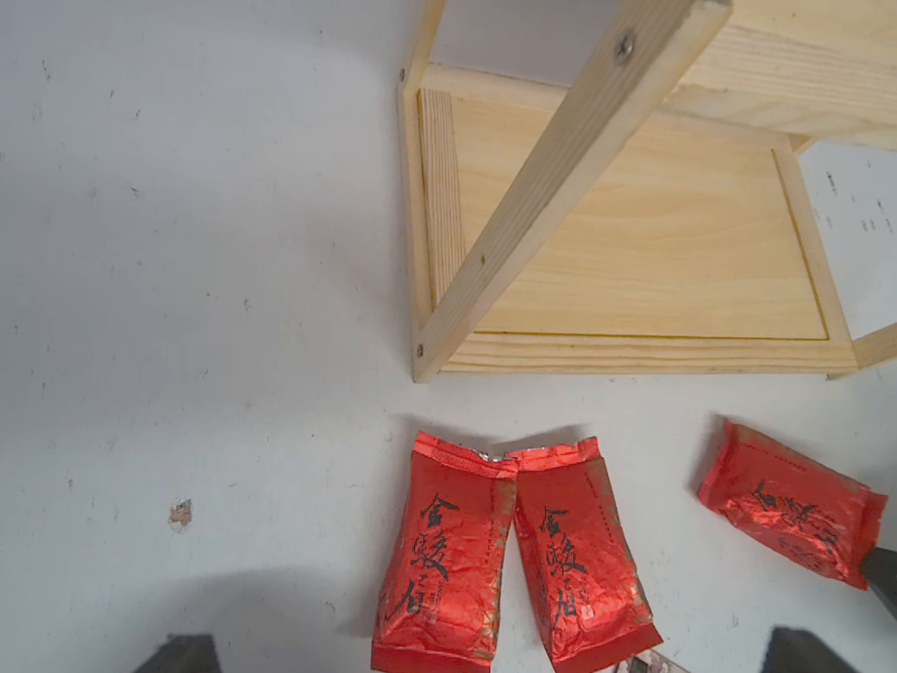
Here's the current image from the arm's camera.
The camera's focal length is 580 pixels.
Dragging the red pkt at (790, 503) to the left in the image: away from the centre or toward the centre? Answer in JSON.

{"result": "toward the centre"}

In a list sorted by decreasing x-coordinate, would an object exactly at the image centre come before or after the red pkt? Answer in JSON.

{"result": "after"}

